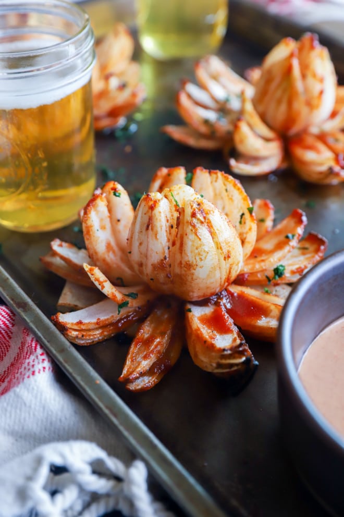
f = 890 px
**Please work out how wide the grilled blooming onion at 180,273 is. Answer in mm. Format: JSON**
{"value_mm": 135}

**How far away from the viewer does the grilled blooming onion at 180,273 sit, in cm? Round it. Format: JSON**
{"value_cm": 44}

